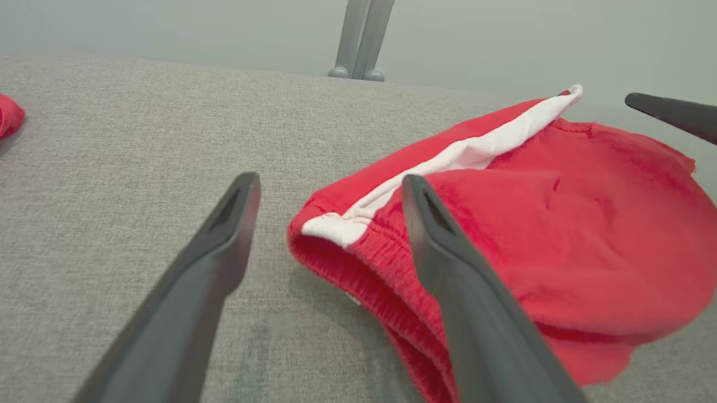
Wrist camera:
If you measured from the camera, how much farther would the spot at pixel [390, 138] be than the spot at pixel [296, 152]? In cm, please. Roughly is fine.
That's about 4 centimetres.

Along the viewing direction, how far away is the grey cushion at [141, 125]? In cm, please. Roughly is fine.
Its depth is about 22 centimetres.

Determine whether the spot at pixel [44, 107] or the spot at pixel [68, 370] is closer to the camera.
The spot at pixel [68, 370].

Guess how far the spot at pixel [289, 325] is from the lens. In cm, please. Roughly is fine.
About 16 centimetres from the camera.

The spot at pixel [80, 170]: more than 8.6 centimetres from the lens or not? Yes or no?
Yes.

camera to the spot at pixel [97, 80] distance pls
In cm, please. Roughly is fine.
It's about 25 centimetres away.

